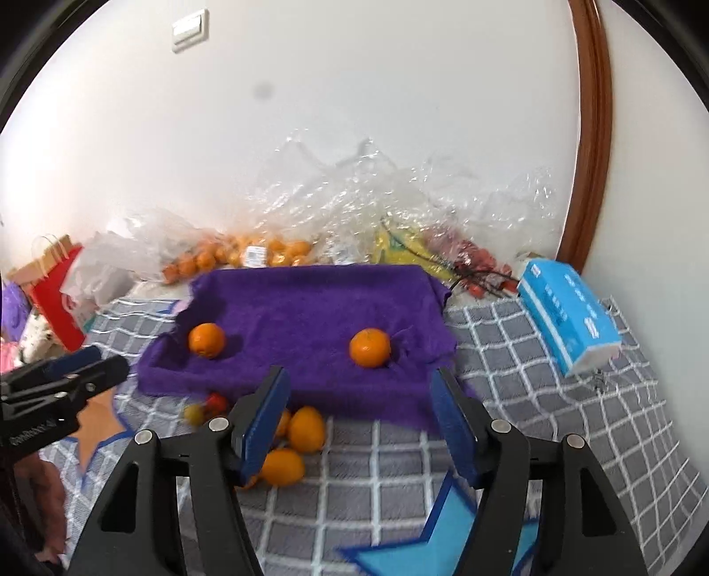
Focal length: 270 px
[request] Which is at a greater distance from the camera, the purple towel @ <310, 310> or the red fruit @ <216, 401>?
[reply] purple towel
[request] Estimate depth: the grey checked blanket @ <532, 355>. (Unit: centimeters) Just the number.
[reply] 27.1
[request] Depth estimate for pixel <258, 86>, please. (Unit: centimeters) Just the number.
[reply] 34.5
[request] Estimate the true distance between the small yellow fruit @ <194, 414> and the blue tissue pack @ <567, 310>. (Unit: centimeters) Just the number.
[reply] 41.9
